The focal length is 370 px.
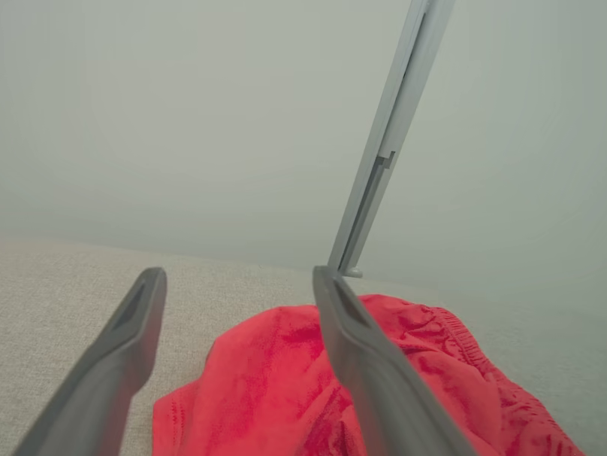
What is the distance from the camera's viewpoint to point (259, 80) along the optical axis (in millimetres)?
641

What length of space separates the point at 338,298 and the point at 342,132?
0.653 m

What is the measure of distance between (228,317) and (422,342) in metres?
0.172

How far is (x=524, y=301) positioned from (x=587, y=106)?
1.475 ft

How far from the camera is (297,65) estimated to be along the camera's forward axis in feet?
2.126

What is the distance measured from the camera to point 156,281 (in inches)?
3.54

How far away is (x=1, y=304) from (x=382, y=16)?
0.680 metres

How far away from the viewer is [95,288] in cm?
32.3

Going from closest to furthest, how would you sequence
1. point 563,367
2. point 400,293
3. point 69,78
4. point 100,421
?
1. point 100,421
2. point 563,367
3. point 400,293
4. point 69,78

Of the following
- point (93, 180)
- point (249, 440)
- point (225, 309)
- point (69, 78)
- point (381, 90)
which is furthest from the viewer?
point (381, 90)

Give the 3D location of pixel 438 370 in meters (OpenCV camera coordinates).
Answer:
(0.101, 0.108, 0.291)

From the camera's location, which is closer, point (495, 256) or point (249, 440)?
point (249, 440)

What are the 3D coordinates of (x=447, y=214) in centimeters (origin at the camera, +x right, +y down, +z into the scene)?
(29.8, -2.8, 83.7)

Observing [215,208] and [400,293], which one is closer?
[400,293]

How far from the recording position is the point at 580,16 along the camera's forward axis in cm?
72.8

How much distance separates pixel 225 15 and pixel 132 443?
610 millimetres

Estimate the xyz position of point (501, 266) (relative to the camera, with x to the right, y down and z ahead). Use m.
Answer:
(0.450, 0.091, 0.920)

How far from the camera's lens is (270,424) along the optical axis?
0.690 ft

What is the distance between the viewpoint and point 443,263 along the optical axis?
88.7 cm

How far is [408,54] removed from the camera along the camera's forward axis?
0.693 metres

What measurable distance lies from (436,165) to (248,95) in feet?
1.305

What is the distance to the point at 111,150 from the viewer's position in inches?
24.21

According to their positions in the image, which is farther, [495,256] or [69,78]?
[495,256]
